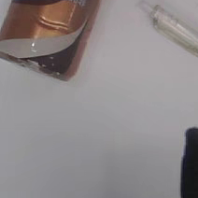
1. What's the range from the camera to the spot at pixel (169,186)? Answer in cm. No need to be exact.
About 36 centimetres.
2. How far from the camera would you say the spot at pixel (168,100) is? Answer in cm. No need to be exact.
About 35 centimetres.
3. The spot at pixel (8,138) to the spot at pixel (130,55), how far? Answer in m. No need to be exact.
About 0.11 metres.
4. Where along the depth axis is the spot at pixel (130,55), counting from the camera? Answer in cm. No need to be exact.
About 35 centimetres.
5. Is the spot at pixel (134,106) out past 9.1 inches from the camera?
Yes.
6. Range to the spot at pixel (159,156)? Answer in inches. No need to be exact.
About 14 inches.
